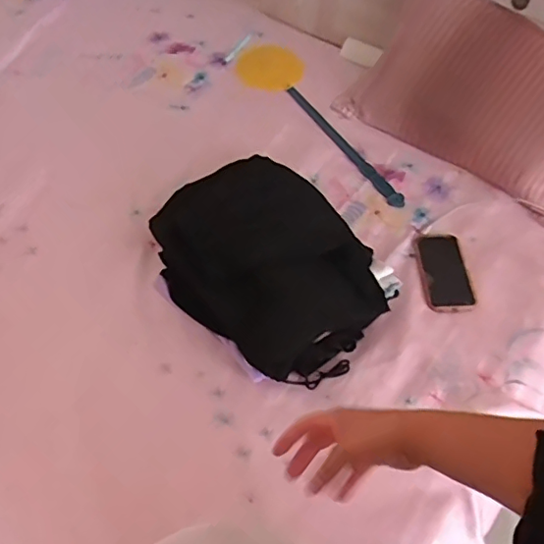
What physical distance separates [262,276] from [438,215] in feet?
1.435

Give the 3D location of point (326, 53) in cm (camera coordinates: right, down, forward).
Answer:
(13.7, -55.0, 138.3)

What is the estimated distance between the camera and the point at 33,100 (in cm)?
124.0

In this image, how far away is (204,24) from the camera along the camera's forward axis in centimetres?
139.7

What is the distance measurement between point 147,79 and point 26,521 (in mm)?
954

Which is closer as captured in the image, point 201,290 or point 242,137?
point 201,290

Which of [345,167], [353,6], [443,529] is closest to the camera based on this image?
[443,529]

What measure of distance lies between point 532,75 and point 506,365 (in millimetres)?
659

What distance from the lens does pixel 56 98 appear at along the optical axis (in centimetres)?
124.7

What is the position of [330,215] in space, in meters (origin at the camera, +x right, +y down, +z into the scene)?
(0.096, -0.093, 0.903)

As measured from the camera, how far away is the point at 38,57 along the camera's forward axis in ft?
4.335

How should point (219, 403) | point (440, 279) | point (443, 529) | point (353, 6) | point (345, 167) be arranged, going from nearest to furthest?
point (443, 529) → point (219, 403) → point (440, 279) → point (345, 167) → point (353, 6)

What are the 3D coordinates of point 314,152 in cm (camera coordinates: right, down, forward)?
(9.0, -25.0, 115.4)

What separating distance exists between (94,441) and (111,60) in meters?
0.926

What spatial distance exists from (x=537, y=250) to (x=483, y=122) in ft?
1.353

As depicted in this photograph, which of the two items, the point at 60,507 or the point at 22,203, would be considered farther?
the point at 22,203

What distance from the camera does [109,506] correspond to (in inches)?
29.92

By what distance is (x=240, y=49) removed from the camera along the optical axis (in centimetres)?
128.4

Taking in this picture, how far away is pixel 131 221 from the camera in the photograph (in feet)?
3.424

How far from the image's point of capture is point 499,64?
1.167 metres

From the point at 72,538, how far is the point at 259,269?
1.475 ft

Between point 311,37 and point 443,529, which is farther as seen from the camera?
point 311,37

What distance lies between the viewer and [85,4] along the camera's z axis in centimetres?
143.2
